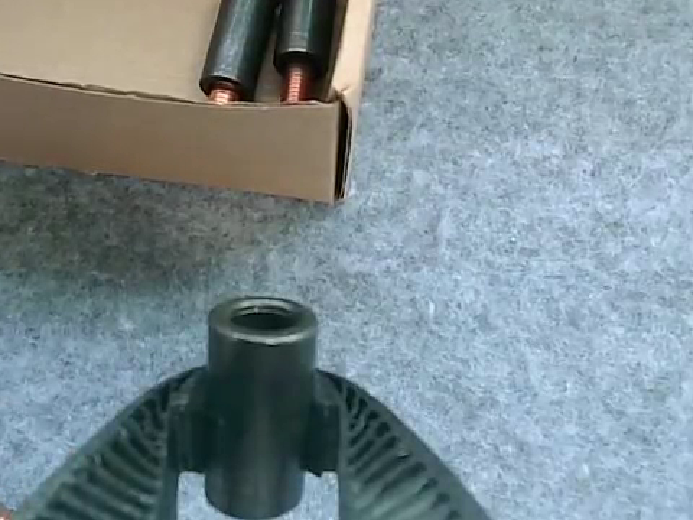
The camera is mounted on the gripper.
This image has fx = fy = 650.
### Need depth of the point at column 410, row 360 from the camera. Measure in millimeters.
197mm

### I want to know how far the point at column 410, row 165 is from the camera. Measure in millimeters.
216mm

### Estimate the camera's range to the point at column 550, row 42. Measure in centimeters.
22.9cm

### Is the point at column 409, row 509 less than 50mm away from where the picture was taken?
no

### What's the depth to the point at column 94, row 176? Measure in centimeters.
21.6cm

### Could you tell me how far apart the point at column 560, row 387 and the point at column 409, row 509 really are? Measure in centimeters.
11.8cm

